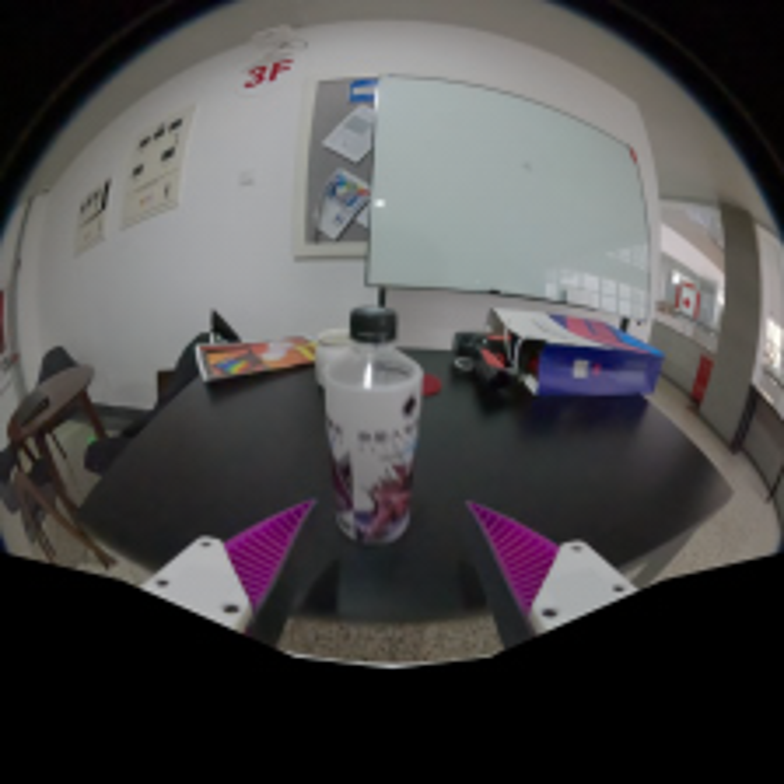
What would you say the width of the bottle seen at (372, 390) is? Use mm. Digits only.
60
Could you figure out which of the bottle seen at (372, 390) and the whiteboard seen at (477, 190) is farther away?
whiteboard
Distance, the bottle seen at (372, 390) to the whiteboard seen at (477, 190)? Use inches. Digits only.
38.2
